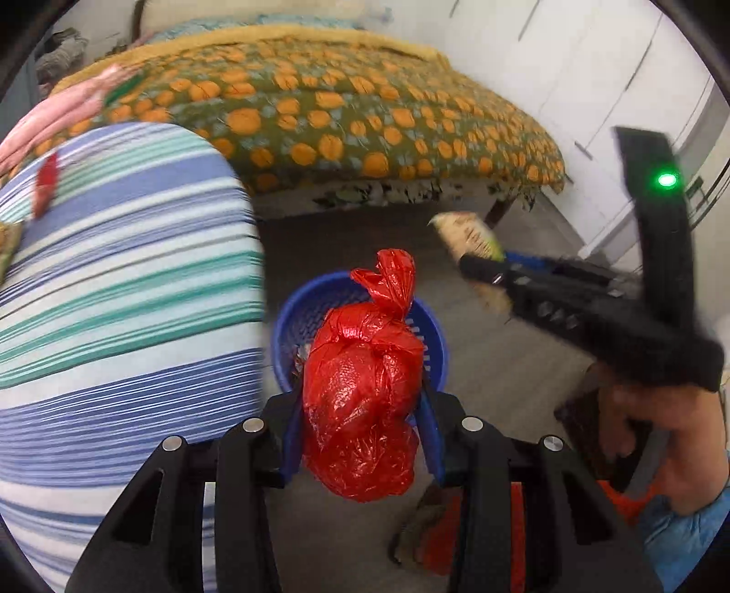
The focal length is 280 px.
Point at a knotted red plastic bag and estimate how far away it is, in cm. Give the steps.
Location: (363, 367)
Edges: (304, 371), (421, 378)
Size in pixels = sqrt((421 - 304)**2 + (378 - 371)**2) = 117 px
Physical size ~ 4.2 cm
Depth = focal length * physical size / size in pixels = 280 * 4.2 / 117 = 10.1 cm
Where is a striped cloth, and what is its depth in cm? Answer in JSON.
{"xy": [132, 293], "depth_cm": 12.4}
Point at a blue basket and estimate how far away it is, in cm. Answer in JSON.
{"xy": [302, 314], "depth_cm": 42.2}
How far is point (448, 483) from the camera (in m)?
0.064
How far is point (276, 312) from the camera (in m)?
0.643
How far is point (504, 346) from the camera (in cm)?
78.2
